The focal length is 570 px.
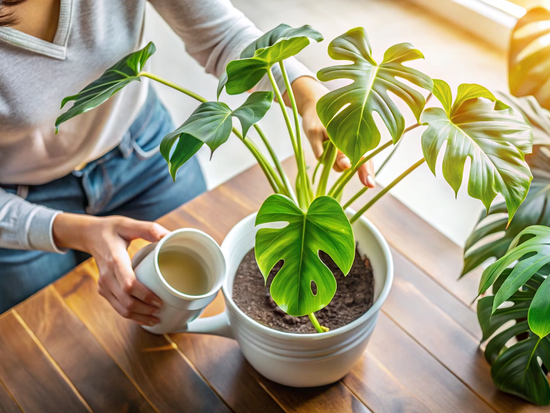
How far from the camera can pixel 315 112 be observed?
0.85m

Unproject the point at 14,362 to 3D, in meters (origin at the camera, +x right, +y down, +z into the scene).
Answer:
(-0.40, 0.24, 0.90)

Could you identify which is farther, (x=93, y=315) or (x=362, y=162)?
(x=93, y=315)

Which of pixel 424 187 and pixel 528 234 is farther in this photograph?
pixel 424 187

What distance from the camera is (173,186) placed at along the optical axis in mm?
1311

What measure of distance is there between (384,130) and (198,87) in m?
0.81

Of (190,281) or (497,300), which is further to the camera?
(190,281)

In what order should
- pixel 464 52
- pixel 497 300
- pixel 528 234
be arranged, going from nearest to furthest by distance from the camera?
pixel 497 300
pixel 528 234
pixel 464 52

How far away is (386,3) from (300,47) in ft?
7.42

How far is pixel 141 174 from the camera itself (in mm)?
1273

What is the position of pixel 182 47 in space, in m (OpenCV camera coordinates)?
(-0.41, -0.71, 2.56)

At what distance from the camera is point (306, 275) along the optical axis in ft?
2.02

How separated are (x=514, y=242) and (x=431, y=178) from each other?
1.37 m

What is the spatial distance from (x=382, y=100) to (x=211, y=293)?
1.05ft

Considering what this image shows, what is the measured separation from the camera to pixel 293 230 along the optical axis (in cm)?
62

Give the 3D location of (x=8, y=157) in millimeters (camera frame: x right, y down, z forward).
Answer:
(-501, -92, 1094)

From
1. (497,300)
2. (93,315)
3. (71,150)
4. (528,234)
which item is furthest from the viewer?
(71,150)

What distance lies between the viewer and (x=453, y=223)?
185cm

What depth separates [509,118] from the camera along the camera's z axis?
2.10 ft

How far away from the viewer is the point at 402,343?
2.92 feet

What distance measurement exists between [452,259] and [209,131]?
579 millimetres

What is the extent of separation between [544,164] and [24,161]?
0.94m

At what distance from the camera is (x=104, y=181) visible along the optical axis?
122 centimetres
